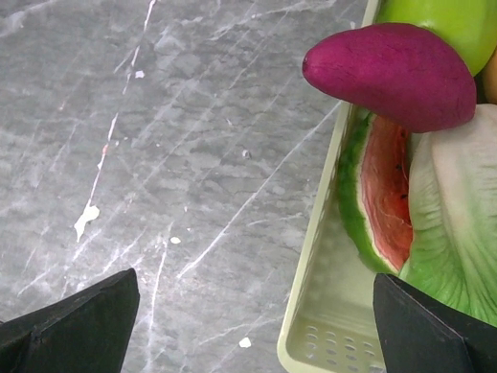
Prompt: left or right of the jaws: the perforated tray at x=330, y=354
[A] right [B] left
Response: [A]

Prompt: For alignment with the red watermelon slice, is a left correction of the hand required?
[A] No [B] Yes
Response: [A]

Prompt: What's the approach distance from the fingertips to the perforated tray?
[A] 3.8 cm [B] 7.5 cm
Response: [A]

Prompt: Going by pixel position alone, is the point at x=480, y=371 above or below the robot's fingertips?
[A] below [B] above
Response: [A]

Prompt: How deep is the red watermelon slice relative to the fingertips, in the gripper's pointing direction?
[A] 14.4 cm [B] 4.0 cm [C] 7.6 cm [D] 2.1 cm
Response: [A]

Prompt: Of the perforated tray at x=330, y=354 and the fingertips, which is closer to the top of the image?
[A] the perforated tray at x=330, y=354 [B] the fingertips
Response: [B]

